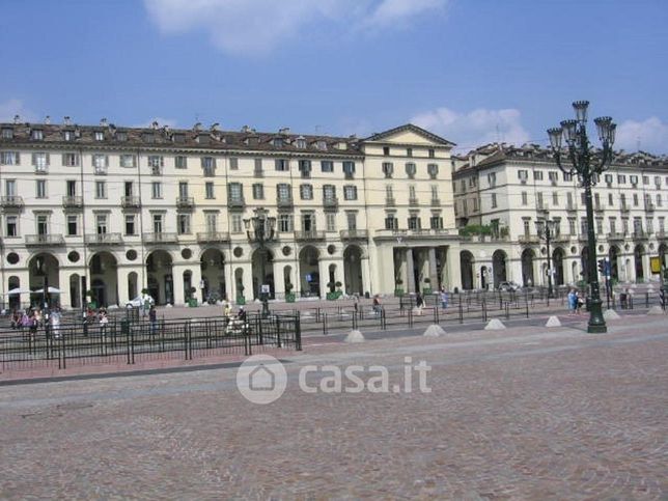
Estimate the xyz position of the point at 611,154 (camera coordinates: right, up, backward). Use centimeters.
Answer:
(961, 334, -2483)

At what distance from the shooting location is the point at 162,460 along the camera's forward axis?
8594mm

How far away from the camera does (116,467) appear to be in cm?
836

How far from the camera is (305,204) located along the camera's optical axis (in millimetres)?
72875

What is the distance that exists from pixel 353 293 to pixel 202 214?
18580mm

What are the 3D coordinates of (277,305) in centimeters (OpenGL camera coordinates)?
(-483, -470, -6125)

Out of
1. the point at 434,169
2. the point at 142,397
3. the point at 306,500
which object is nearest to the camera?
the point at 306,500

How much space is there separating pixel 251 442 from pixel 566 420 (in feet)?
14.1

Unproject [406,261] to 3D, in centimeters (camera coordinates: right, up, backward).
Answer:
(763, -121, -7588)

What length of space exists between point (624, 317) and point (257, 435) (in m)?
25.9

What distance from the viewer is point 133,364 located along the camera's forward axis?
20016mm

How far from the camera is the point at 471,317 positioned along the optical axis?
37.4 meters

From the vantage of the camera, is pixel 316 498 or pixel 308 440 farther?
pixel 308 440

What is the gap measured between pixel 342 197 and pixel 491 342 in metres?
53.0

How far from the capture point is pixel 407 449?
8586mm

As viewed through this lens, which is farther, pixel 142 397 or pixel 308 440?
pixel 142 397

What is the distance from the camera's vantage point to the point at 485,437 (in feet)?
29.7

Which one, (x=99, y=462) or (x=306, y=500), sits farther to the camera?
(x=99, y=462)

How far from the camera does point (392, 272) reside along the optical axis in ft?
243

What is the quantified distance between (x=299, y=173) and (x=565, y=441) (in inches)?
2571

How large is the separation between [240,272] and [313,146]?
1560 centimetres

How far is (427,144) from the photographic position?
78.8 m

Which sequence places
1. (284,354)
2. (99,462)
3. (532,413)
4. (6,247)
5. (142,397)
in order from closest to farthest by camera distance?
(99,462) → (532,413) → (142,397) → (284,354) → (6,247)
